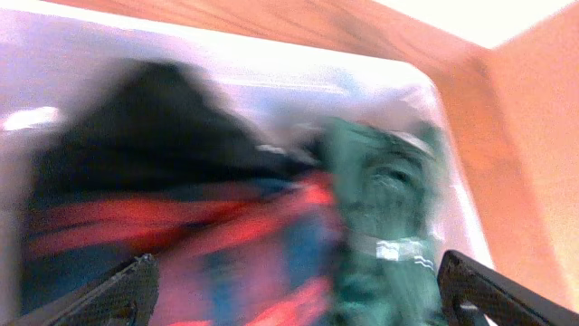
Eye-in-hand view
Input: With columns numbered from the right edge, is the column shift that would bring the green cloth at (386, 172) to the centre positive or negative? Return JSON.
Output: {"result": "positive"}
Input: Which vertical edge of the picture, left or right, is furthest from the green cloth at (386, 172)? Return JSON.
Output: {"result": "left"}
